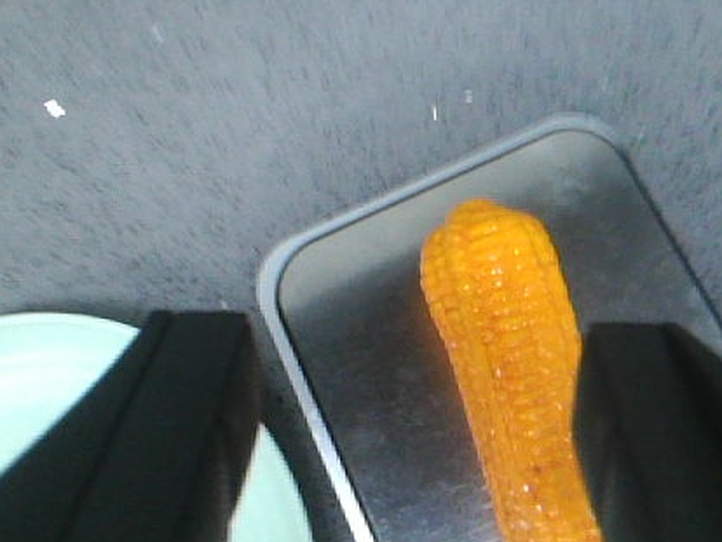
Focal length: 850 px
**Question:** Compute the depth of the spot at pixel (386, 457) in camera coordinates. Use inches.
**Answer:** That's 11.4 in.

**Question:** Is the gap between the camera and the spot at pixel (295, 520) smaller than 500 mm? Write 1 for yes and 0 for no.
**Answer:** 1

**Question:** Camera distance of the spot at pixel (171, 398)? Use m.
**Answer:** Depth: 0.095 m.

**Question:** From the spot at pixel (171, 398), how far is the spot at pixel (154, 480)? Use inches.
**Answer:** Estimated: 0.5 in.

